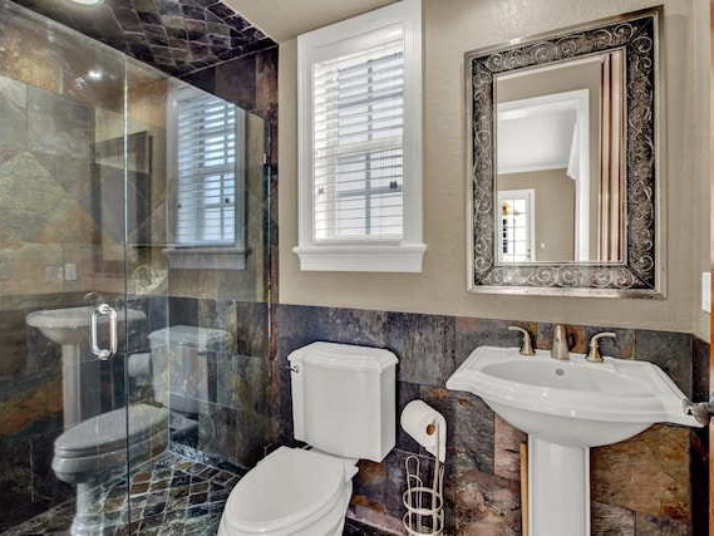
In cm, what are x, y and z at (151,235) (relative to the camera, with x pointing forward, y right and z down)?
(214, -118, -19)

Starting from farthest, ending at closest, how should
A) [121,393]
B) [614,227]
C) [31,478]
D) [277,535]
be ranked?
[121,393]
[31,478]
[614,227]
[277,535]

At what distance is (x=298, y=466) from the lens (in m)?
1.46

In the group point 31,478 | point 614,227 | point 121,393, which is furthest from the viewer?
point 121,393

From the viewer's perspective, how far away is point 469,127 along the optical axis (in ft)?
5.05

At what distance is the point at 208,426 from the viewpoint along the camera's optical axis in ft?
6.82

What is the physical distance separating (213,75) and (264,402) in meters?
1.94

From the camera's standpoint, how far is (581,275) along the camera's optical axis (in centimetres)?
138

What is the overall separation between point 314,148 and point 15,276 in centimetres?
145

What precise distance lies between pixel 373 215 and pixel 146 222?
132 centimetres

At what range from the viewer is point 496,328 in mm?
1494

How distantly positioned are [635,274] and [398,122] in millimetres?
1096

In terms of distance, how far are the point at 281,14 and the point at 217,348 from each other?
173cm

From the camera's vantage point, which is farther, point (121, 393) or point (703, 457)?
point (121, 393)

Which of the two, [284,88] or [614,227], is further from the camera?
[284,88]

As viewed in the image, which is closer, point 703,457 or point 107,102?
point 703,457

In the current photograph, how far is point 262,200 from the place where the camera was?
2053mm

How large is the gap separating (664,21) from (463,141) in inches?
28.7

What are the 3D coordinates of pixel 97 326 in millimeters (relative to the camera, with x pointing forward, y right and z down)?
(1824, -1267, 287)

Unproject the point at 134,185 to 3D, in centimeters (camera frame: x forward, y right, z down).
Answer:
(205, -122, -45)

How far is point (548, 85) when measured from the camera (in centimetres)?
145

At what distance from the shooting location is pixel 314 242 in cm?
187

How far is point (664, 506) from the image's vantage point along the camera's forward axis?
1.25m
